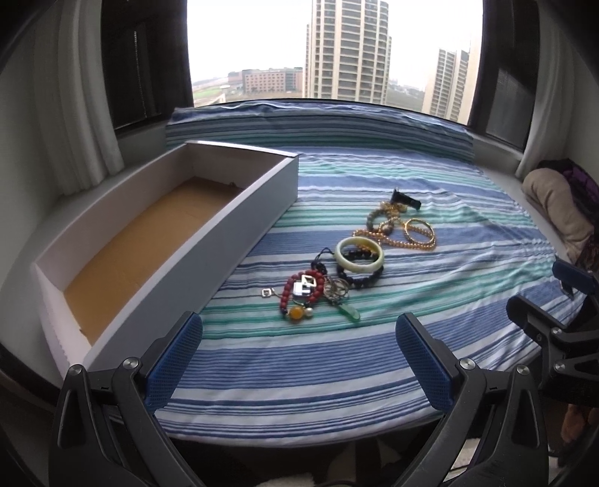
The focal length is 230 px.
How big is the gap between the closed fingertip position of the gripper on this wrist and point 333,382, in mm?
162

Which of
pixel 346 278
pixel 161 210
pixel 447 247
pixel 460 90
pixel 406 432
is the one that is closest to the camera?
pixel 406 432

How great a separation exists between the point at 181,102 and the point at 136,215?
1.800ft

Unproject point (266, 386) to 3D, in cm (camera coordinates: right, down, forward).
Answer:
(-3.5, 15.6, 22.6)

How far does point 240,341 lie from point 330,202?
1.078 feet

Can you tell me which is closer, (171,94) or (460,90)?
(171,94)

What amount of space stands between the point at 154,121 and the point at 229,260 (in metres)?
0.799

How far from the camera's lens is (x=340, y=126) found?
68.4 centimetres

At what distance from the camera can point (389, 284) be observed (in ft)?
1.087

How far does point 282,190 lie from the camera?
1.334 ft

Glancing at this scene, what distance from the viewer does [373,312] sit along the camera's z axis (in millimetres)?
296

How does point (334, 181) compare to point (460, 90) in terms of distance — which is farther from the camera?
point (460, 90)

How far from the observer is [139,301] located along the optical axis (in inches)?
7.36

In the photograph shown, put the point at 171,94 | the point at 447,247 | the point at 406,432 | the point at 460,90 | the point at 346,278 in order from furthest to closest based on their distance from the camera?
the point at 460,90, the point at 171,94, the point at 447,247, the point at 346,278, the point at 406,432

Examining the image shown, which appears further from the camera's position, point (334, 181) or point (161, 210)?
point (334, 181)

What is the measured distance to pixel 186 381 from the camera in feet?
0.721

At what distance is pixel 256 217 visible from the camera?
0.355 meters

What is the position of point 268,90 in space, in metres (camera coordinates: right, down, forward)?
(-0.114, -0.611, 0.738)

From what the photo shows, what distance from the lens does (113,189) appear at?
1.156ft

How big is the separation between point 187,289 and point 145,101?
2.910 feet

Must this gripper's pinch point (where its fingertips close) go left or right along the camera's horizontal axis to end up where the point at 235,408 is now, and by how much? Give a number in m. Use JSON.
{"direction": "left", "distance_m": 0.069}

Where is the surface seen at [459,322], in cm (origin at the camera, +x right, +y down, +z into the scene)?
(24.7, 11.3, 27.7)

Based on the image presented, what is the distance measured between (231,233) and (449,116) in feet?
3.806

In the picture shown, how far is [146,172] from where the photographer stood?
417mm

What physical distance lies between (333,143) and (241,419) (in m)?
0.768

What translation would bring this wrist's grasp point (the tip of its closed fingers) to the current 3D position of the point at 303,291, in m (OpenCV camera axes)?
(0.009, 0.024, 0.182)

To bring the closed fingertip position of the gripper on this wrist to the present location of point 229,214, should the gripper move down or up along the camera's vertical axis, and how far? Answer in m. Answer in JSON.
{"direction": "up", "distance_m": 0.079}
